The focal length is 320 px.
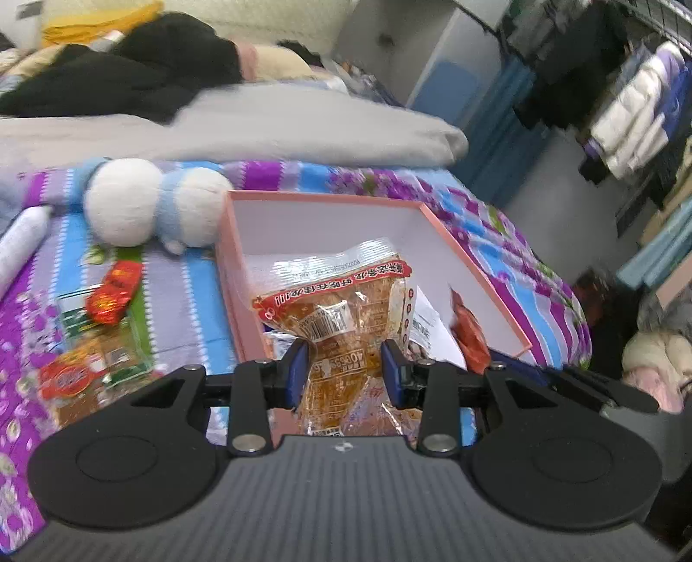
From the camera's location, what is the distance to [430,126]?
3.437 feet

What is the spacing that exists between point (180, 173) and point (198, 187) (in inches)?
1.77

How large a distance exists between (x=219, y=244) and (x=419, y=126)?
2.869ft

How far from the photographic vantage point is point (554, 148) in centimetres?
188.1

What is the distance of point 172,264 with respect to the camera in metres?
0.41

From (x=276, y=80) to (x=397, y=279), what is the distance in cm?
112.5

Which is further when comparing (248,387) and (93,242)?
(93,242)

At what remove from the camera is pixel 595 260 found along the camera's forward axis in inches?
70.39

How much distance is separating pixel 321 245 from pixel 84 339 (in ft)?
1.25

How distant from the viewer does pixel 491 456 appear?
2.04 inches

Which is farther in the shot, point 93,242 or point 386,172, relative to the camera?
point 386,172

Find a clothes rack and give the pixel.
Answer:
[627, 108]

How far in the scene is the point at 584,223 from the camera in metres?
1.81

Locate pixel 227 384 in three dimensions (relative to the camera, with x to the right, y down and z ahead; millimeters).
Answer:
(-36, 34, 89)

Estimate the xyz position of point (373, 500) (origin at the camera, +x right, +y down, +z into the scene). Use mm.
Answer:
(5, 39, 45)

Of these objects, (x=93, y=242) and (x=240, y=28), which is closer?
(x=93, y=242)

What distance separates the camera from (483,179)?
7.608 ft

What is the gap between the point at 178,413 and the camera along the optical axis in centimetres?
6.6
